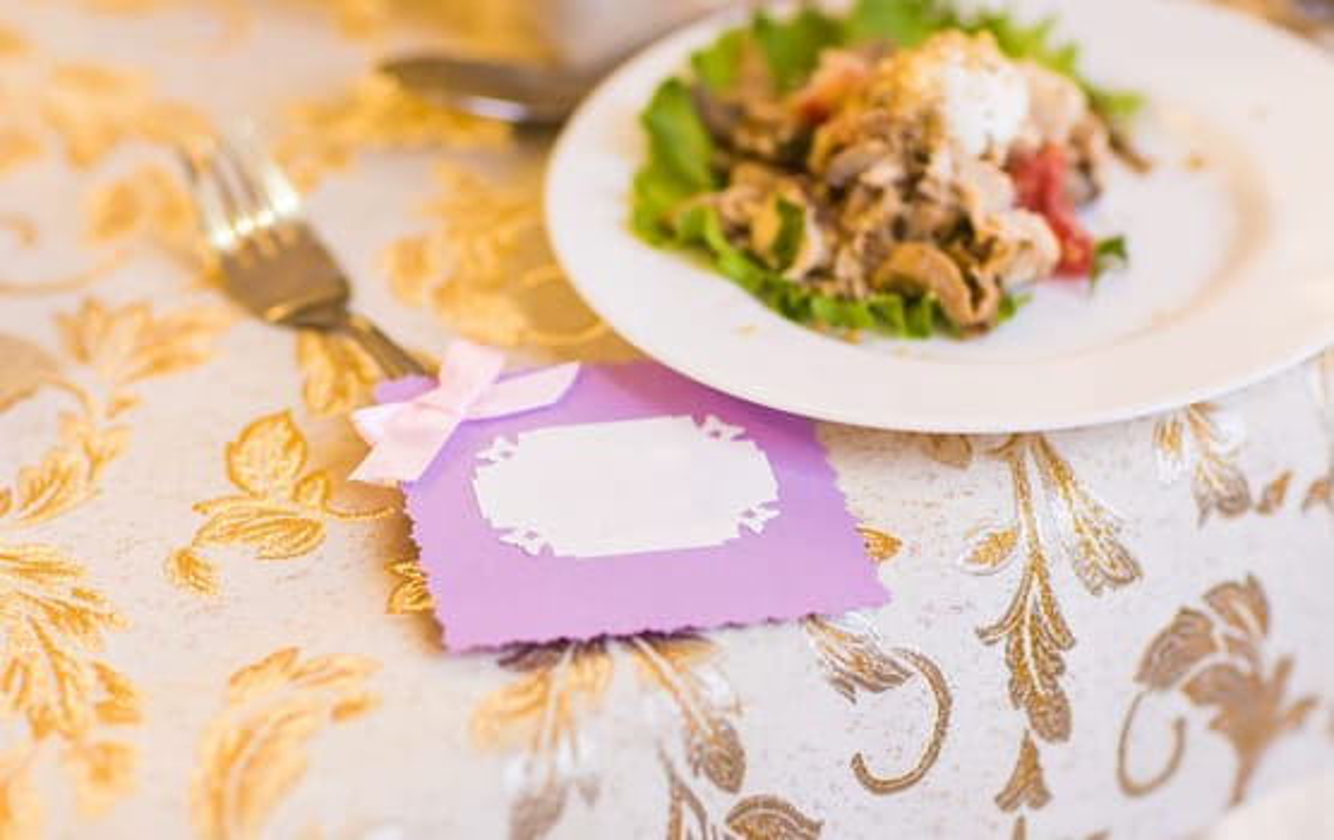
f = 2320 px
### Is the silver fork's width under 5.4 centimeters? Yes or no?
yes

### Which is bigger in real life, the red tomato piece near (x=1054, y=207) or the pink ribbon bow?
the pink ribbon bow

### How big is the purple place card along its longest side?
approximately 8.5 centimeters

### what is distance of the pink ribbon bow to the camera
approximately 47.0 centimeters

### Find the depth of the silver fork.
approximately 53.7 centimeters

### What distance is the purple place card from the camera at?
approximately 44.5 centimeters

